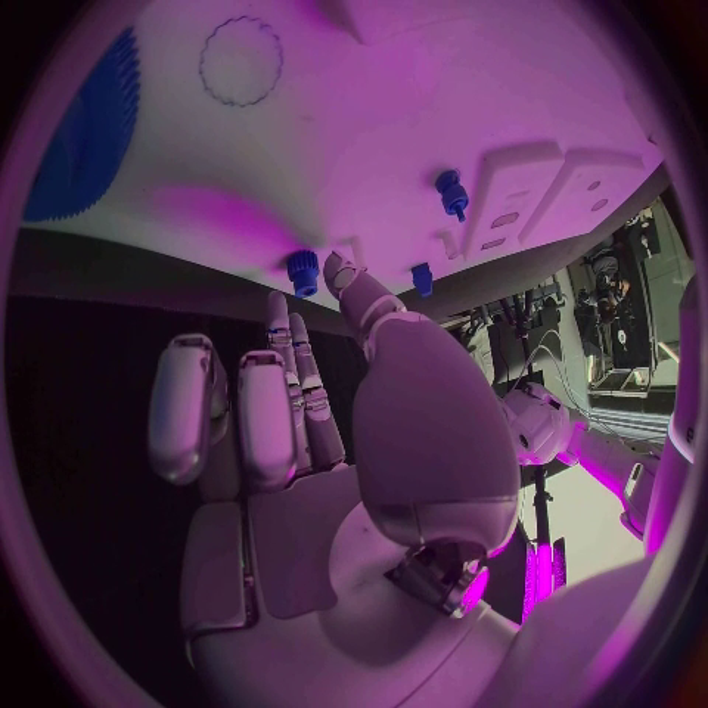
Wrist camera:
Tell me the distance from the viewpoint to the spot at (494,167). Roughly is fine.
7 centimetres

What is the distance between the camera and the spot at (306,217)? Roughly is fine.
9 centimetres

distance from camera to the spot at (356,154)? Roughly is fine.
7 centimetres

